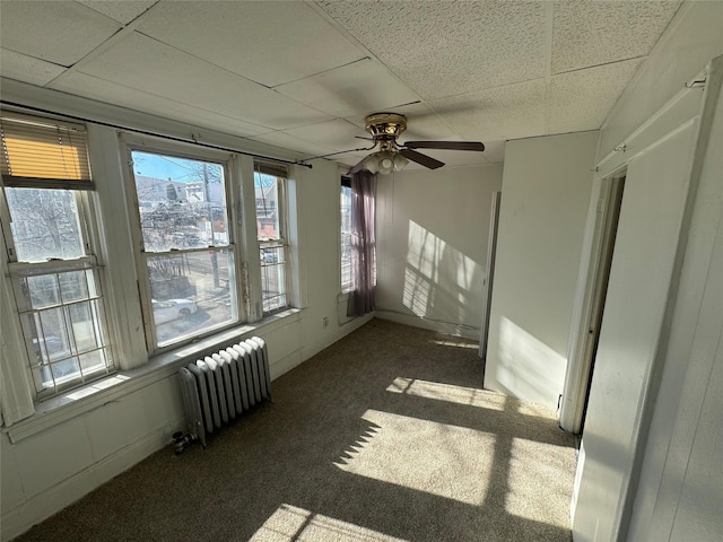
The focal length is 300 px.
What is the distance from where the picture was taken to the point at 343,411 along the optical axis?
2.58 metres

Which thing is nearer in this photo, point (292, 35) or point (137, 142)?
point (292, 35)

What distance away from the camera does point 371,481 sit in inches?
74.6

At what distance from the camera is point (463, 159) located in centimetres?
348

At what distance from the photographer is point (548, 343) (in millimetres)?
2510

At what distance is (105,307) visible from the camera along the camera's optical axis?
6.22 feet

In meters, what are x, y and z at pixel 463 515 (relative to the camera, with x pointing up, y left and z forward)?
(-1.39, -0.58, 1.68)

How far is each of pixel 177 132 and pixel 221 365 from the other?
68.2 inches

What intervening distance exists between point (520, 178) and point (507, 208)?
9.8 inches

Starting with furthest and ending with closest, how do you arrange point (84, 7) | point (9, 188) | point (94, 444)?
point (94, 444) → point (9, 188) → point (84, 7)

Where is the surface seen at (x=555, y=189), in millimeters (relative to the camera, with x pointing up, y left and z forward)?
(644, -1524, 2324)

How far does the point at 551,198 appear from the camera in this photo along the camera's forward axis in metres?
2.34

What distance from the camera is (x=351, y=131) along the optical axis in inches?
87.9

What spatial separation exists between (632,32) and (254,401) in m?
3.09

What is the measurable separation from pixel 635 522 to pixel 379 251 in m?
4.04

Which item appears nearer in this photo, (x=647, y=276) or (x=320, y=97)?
(x=647, y=276)

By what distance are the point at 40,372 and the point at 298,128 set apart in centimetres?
219

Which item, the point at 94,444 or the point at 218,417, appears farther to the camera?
the point at 218,417

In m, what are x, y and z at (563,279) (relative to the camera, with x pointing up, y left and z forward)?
(-0.07, -1.62, 2.38)

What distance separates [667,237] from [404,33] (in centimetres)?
103

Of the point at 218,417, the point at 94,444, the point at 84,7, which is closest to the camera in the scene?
the point at 84,7

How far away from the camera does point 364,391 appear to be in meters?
2.88

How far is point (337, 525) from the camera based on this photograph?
162 cm
